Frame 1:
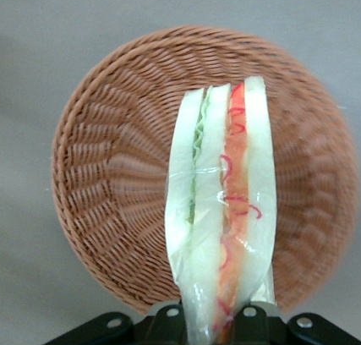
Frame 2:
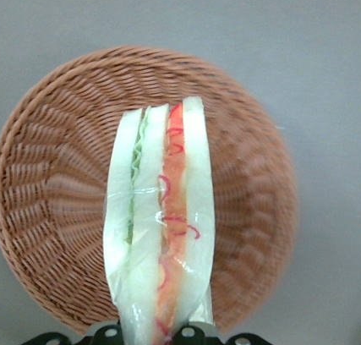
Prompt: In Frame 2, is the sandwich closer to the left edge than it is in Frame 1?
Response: yes

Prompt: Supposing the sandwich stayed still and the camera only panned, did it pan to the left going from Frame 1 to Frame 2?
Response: no

